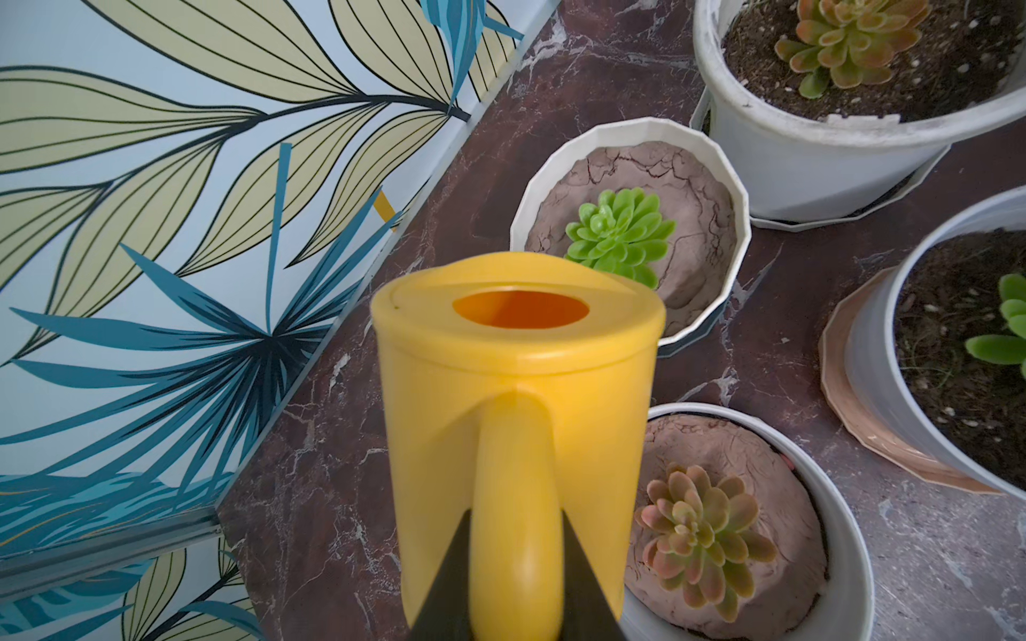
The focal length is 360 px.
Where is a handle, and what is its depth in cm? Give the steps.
Location: (514, 517)
Edges: (471, 516), (561, 516)
Apparent size = 561 - 471 = 90 px
Real size: about 1.6 cm
Depth = focal length * real size / apparent size = 360 * 1.6 / 90 = 6.4 cm
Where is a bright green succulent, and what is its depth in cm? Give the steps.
Location: (621, 232)
Edges: (579, 215), (668, 245)
Apparent size = sqrt((668 - 579)^2 + (245 - 215)^2) = 94 px
Real size: about 5.4 cm
Depth = focal length * real size / apparent size = 360 * 5.4 / 94 = 20.7 cm
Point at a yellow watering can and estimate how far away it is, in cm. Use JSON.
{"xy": [518, 339], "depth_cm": 8.3}
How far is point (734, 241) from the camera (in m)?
0.19
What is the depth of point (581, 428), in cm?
9.0
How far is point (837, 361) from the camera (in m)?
0.24
